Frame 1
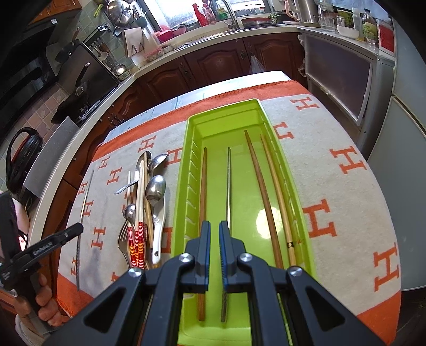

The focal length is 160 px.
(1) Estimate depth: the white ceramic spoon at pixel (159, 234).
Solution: approx. 18.3 cm
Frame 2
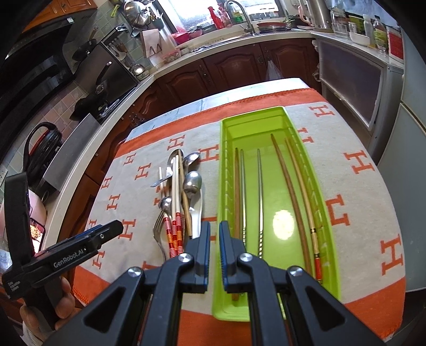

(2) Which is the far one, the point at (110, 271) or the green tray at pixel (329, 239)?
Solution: the point at (110, 271)
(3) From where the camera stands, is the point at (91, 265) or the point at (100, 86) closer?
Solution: the point at (91, 265)
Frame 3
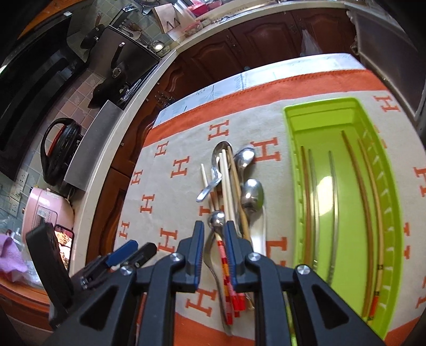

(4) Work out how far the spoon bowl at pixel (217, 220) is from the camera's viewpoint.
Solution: approx. 20.9 cm
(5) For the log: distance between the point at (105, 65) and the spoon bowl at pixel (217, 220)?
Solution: approx. 122.2 cm
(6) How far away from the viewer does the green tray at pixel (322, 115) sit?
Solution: approx. 17.6 cm
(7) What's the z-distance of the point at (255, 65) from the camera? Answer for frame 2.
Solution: approx. 78.9 cm
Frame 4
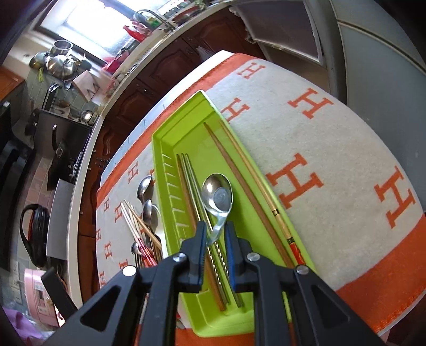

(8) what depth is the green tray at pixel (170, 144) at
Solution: approx. 28.5 cm
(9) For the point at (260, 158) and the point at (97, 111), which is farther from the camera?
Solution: the point at (97, 111)
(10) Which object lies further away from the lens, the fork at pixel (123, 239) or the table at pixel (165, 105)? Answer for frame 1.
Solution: the table
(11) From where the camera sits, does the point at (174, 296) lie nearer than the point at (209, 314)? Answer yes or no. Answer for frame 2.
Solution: yes
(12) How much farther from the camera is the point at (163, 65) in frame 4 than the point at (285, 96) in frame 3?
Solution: 50.2 cm
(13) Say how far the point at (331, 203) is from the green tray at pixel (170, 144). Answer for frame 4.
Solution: approx. 26.5 cm
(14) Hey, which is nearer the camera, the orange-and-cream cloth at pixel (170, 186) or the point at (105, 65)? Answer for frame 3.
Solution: the orange-and-cream cloth at pixel (170, 186)
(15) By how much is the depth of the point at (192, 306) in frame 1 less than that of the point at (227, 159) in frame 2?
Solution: 12.1 cm
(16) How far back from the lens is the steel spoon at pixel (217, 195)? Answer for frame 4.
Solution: approx. 18.7 cm
